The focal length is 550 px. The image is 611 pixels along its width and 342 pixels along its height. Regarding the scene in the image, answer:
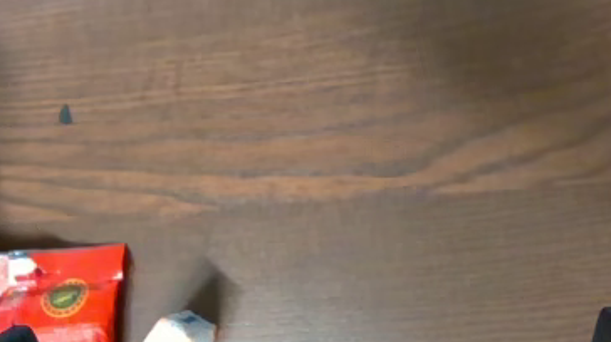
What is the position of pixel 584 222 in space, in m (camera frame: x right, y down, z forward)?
(0.171, 0.031, 0.332)

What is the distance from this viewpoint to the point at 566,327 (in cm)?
32.2

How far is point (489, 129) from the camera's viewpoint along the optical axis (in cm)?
35.1

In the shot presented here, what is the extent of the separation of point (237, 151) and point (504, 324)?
20.2 centimetres

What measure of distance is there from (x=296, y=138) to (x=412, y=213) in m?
0.091

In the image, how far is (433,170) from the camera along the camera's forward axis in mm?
351

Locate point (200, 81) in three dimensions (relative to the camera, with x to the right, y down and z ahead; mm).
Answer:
(-75, -64, 388)

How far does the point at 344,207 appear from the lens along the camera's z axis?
1.166 feet

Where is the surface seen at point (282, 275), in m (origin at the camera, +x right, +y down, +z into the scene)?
(-0.015, 0.068, 0.353)

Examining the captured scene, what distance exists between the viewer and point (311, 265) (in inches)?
13.84

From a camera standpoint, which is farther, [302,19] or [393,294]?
[302,19]

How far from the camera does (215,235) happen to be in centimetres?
36.5

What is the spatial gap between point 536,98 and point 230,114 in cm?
20.3

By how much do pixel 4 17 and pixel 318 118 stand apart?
265 millimetres

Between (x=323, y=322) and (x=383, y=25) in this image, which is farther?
(x=383, y=25)

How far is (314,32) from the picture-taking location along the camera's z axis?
0.381m

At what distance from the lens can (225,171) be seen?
372 mm

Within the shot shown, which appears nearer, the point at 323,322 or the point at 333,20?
the point at 323,322

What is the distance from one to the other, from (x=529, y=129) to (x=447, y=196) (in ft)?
0.223

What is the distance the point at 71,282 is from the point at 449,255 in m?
0.242

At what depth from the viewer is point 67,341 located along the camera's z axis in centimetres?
33.1
